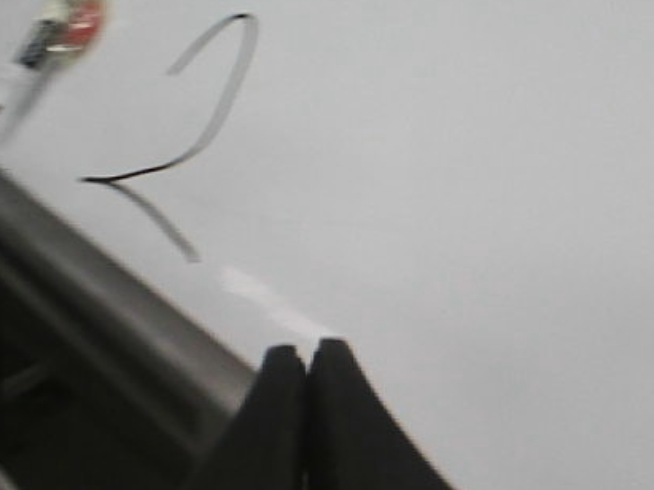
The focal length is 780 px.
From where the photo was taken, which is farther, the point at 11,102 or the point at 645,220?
the point at 11,102

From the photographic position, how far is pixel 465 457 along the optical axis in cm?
26.0

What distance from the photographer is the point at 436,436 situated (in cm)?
26.6

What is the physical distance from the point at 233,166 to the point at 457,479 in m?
0.161

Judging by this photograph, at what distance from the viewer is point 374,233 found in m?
0.298

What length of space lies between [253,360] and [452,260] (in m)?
0.089

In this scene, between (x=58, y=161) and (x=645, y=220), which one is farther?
(x=58, y=161)

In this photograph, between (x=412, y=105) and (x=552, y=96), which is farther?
(x=412, y=105)

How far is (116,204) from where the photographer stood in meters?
0.369

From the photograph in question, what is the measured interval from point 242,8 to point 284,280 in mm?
140

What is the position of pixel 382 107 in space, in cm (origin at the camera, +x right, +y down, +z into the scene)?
(2.3, -5.6, 31.2)

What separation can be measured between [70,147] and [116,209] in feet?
0.177

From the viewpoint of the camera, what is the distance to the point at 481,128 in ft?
0.950

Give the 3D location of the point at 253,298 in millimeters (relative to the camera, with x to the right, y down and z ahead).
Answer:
(-30, 21, 317)

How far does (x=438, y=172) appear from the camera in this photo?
0.292m

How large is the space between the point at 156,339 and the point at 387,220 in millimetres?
109

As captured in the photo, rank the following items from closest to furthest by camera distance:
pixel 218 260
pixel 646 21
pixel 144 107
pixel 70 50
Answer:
pixel 646 21, pixel 218 260, pixel 144 107, pixel 70 50

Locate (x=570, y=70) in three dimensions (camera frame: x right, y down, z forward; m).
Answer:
(0.088, -0.063, 0.280)

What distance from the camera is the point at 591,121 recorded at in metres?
0.271

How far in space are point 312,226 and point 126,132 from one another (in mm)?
124

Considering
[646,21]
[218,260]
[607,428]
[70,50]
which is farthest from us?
[70,50]

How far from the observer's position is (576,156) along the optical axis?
270 mm

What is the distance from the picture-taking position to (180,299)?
13.15 inches
